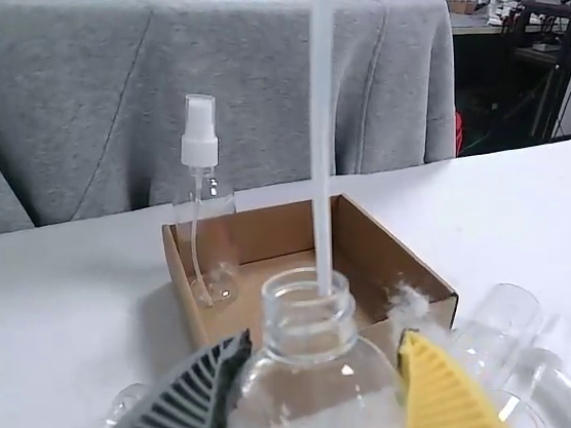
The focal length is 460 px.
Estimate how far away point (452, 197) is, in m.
0.505
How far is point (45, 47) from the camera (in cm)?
35.4
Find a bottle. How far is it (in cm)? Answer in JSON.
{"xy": [316, 416], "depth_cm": 10.0}
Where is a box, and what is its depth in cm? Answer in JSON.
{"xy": [273, 236], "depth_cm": 39.0}
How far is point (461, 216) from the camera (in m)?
0.470
